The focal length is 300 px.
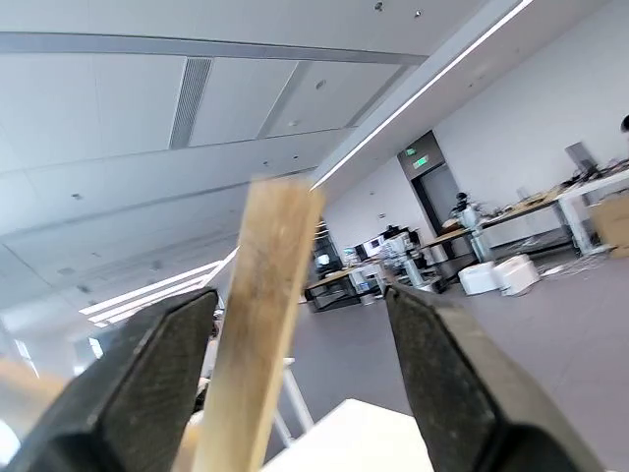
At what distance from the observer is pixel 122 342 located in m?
0.06

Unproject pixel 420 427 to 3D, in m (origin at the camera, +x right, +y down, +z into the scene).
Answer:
(0.028, 0.044, 0.077)

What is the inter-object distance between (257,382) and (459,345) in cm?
6.4

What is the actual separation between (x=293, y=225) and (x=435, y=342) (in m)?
0.06

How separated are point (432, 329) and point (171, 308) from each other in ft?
0.21

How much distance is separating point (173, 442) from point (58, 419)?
0.03m

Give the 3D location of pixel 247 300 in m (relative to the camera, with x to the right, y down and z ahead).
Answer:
(-0.022, 0.015, 0.102)

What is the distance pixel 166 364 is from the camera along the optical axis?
0.223 ft

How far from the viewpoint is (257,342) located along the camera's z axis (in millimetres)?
99

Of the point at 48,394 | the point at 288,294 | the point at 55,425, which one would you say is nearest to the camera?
the point at 55,425

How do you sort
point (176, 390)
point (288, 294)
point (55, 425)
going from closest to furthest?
1. point (55, 425)
2. point (176, 390)
3. point (288, 294)

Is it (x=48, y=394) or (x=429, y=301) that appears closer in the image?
(x=429, y=301)

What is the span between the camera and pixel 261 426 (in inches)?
3.69

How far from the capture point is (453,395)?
60mm

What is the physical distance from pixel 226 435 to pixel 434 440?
65mm

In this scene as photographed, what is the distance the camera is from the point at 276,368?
0.10 metres

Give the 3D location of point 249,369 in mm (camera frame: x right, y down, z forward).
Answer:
(-21, 37, 99)

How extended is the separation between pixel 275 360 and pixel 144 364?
44mm

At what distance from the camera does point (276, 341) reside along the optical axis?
9.7cm

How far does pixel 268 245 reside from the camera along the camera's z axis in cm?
10.6

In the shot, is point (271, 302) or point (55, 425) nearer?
point (55, 425)

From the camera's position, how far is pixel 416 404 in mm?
78
